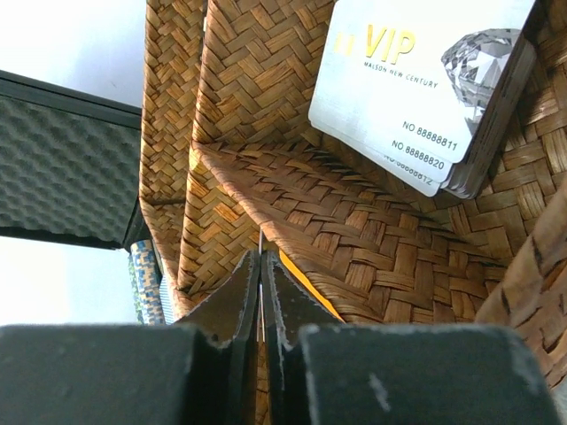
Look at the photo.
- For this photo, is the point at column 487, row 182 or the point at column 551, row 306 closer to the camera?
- The point at column 551, row 306
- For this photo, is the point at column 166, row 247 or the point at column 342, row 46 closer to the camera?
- The point at column 342, row 46
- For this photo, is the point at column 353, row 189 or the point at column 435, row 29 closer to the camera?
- The point at column 435, row 29
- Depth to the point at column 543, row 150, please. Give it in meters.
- Approximately 0.129 meters
